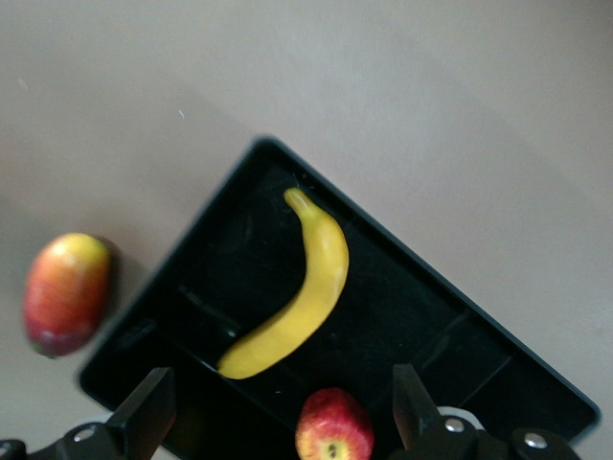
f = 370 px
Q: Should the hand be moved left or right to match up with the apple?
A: Right
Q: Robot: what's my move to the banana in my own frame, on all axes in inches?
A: Right 0.8in, up 0.4in, forward 6.1in
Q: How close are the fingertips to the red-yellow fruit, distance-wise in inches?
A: Approx. 9.9in
